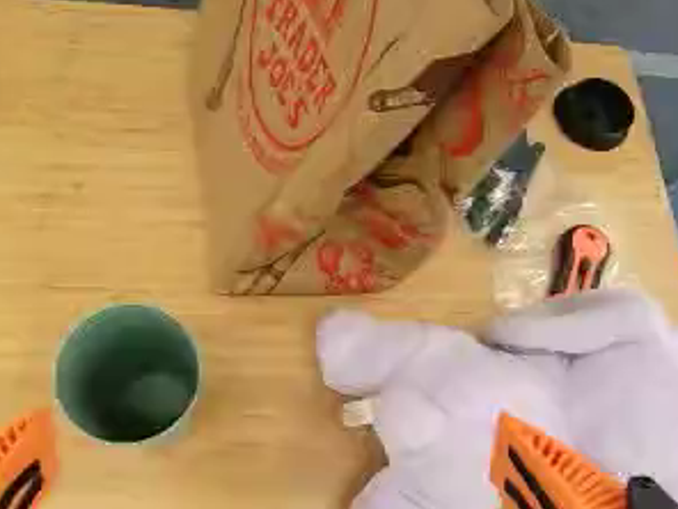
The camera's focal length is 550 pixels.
[INFO] plush (x, y): (644,402)
[INFO] the surface at (356,308) depth value: 54.6 centimetres
[INFO] the surface at (353,292) observed depth: 53.9 centimetres
[INFO] bag position in the image: (321,60)
